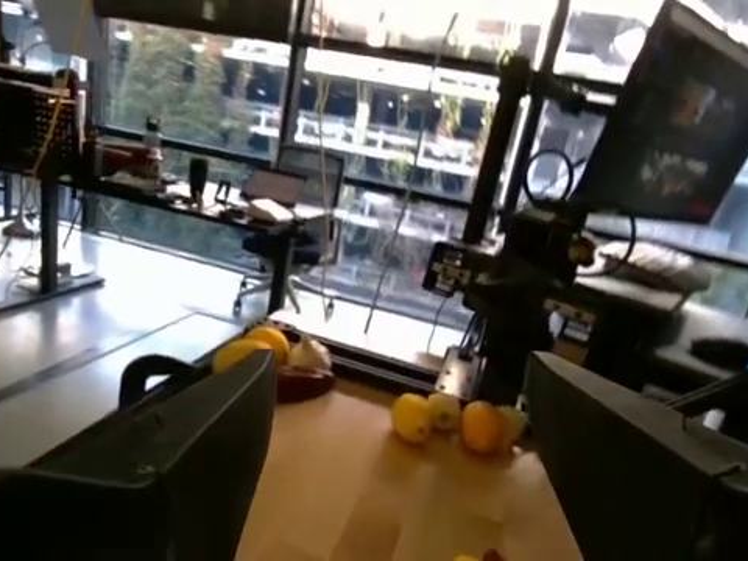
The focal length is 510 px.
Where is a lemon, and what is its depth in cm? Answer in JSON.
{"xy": [410, 407], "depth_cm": 58.7}
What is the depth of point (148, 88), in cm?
349.3
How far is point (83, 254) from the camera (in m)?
3.472
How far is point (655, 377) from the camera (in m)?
0.857
